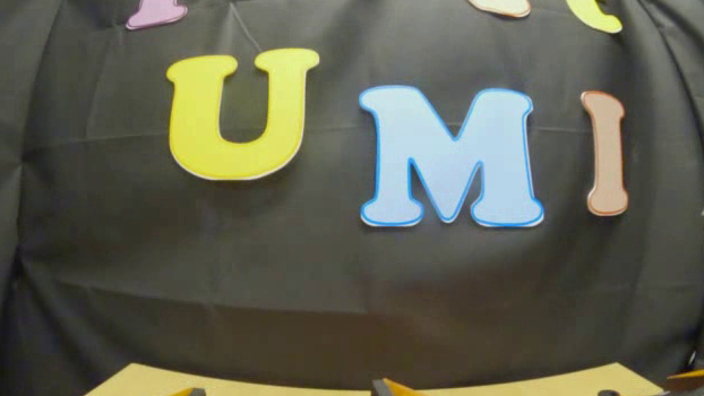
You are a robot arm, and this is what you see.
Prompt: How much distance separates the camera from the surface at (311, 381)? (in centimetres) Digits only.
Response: 47.9

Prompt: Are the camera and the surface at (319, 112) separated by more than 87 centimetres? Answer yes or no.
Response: no

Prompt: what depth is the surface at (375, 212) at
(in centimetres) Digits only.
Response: 50.7

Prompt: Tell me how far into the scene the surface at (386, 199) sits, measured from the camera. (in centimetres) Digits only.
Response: 51.0

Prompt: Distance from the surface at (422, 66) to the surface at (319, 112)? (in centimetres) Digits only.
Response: 19.1

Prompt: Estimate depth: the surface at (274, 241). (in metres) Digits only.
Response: 0.508

